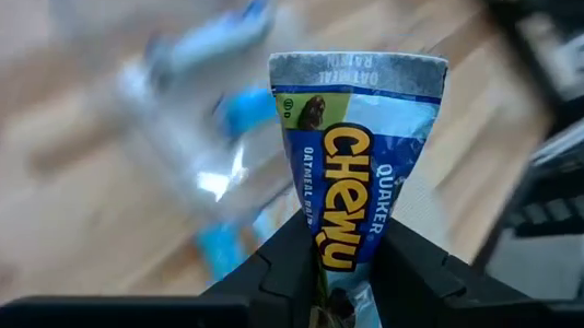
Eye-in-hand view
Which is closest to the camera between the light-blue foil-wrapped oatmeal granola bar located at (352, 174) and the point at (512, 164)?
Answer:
The light-blue foil-wrapped oatmeal granola bar located at (352, 174)
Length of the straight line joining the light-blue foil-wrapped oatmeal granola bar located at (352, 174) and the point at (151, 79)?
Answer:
Around 25.1 cm
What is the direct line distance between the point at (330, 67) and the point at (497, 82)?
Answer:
Around 58.8 cm
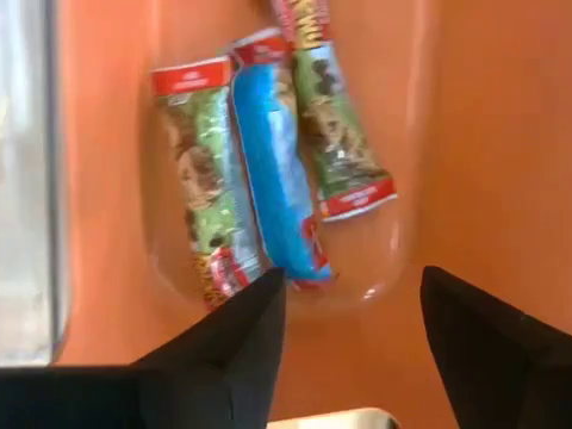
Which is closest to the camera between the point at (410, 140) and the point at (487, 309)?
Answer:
The point at (487, 309)
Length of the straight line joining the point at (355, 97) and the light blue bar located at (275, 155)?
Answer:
Around 6.3 cm
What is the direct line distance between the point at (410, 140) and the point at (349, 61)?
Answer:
Around 5.9 cm
